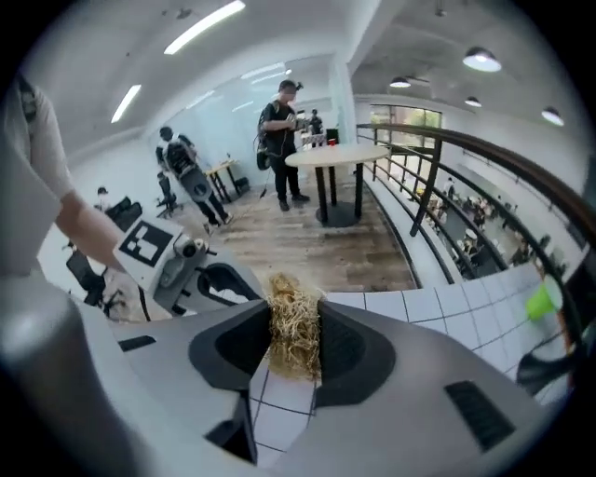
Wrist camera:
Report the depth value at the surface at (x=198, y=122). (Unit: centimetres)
228.4 centimetres
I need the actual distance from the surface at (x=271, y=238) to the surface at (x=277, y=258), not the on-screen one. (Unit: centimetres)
31.5 centimetres
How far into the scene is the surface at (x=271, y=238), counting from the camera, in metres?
1.599 metres
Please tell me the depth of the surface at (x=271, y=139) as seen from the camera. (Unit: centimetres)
144.1 centimetres
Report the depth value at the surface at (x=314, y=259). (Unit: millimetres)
1262 millimetres
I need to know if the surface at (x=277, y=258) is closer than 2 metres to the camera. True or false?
true
